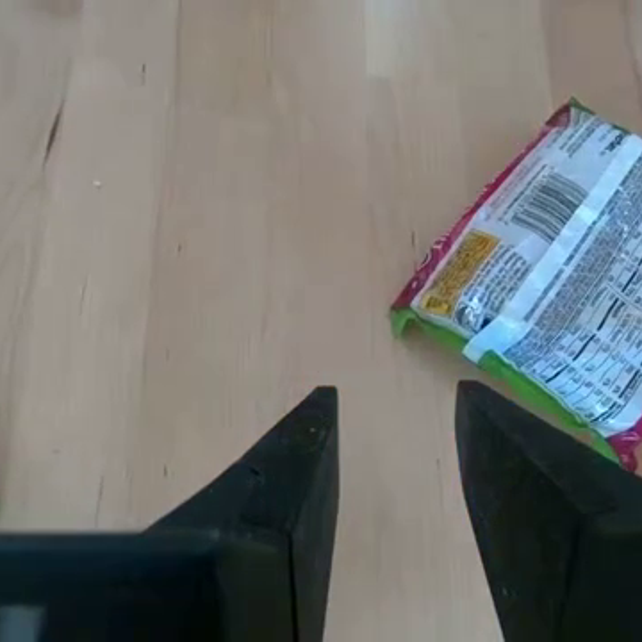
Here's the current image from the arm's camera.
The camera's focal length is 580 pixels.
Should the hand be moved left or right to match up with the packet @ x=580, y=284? right
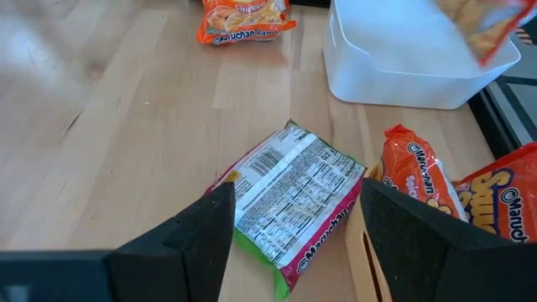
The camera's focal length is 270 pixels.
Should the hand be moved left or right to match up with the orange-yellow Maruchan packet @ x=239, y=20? left
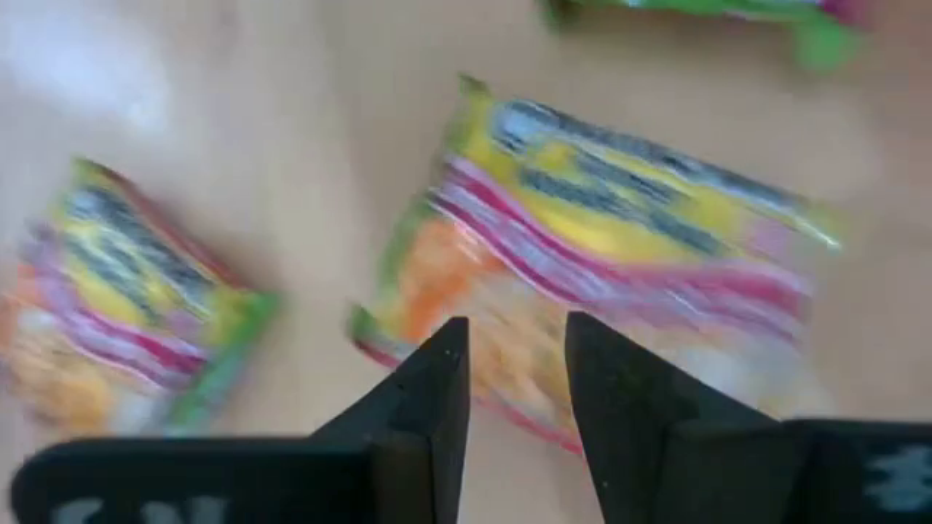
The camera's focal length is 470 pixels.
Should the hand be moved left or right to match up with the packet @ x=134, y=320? left
